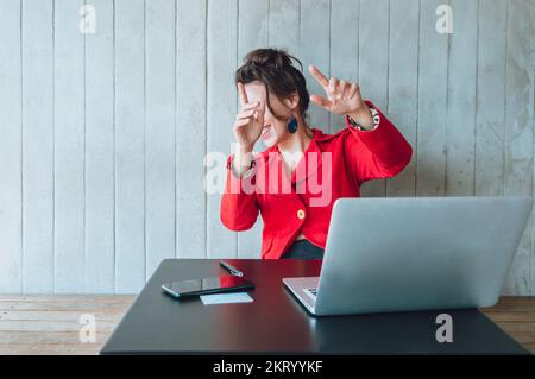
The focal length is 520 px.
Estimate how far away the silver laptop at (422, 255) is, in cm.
82.9
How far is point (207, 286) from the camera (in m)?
1.038
